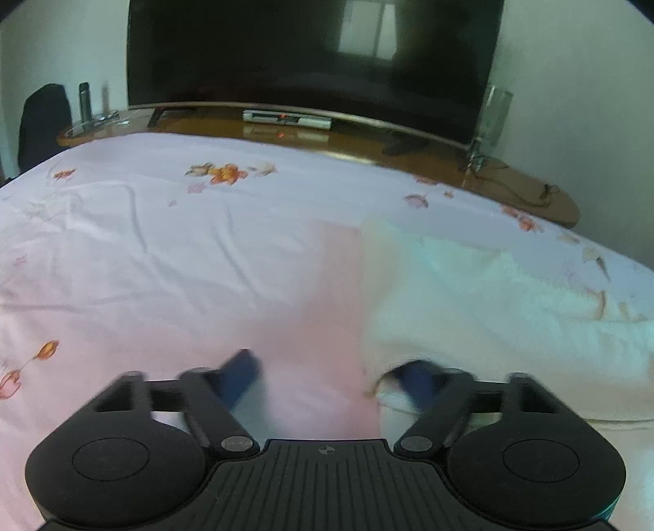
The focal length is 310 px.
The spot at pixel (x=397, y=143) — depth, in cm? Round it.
78cm
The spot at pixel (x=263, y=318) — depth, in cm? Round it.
17cm
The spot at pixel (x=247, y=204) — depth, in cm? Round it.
27cm
